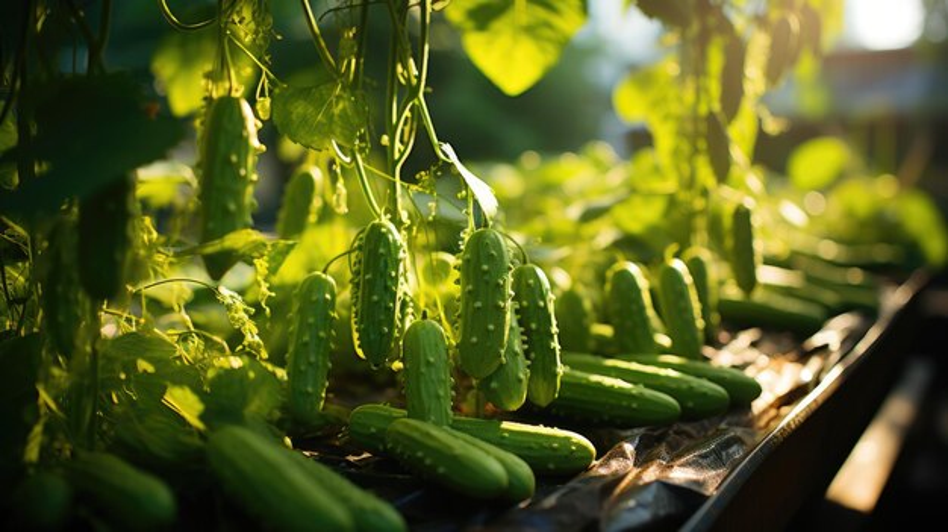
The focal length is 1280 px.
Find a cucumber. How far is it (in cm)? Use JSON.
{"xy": [488, 431], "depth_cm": 74.0}
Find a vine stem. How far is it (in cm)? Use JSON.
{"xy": [365, 185], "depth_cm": 74.3}
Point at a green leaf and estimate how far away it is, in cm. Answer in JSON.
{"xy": [320, 115], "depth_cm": 73.3}
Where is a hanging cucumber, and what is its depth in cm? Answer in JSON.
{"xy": [226, 176], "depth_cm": 66.1}
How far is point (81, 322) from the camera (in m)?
0.630
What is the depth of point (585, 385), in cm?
82.9
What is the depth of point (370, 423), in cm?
75.3
